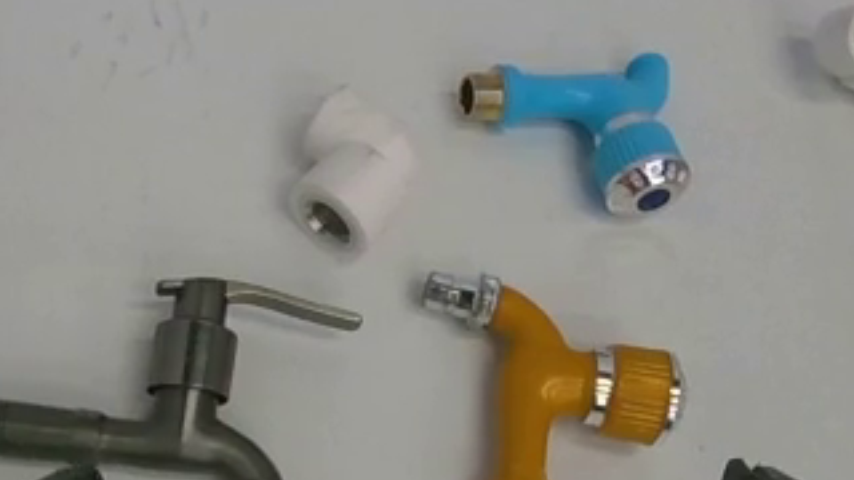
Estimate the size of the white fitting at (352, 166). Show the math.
Real size ≈ 5.6 cm
Edge pixels: (308, 234), (386, 116)
Apparent size = √((386 - 308)² + (234 - 116)²) = 141 px
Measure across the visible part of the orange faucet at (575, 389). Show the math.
Real size ≈ 7.2 cm
Edge pixels: (496, 411), (676, 362)
Apparent size = √((676 - 496)² + (411 - 362)²) = 187 px
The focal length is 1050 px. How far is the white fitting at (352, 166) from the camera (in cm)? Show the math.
Depth = focal length · real size / apparent size = 1050 · 5.6 / 141 = 41.7 cm
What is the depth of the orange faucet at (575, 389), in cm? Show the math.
Depth = focal length · real size / apparent size = 1050 · 7.2 / 187 = 40.4 cm
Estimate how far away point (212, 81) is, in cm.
43.7
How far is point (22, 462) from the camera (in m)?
0.355
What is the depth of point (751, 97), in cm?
52.6
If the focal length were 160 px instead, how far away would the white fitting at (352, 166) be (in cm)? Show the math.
Depth = focal length · real size / apparent size = 160 · 5.6 / 141 = 6.4 cm
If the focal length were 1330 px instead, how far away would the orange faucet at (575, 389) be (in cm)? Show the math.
Depth = focal length · real size / apparent size = 1330 · 7.2 / 187 = 51.2 cm
